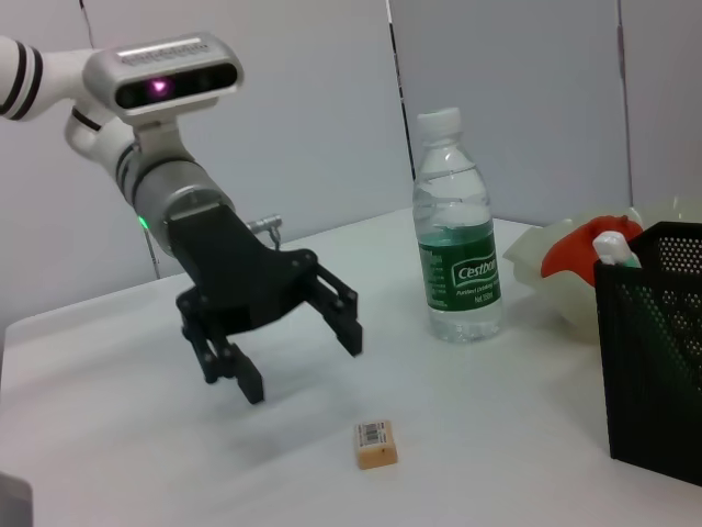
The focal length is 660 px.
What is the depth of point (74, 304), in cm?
84.5
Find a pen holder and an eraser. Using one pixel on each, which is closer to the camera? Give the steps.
Pen holder: at (649, 306), depth ≈ 30.8 cm
Eraser: at (376, 450), depth ≈ 38.2 cm
Depths: 30.8 < 38.2
Closer to the camera: pen holder
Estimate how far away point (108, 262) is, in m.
0.889
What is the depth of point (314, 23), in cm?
92.2
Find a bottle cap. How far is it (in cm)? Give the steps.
Position in the image: (440, 125)
Edges: (421, 129), (461, 120)
Apparent span = √((461 - 421)² + (129 - 120)²) = 41 px
Physical span ≈ 3.0 cm
Depth = focal length × physical span / apparent span = 660 × 3.0 / 41 = 48.3 cm
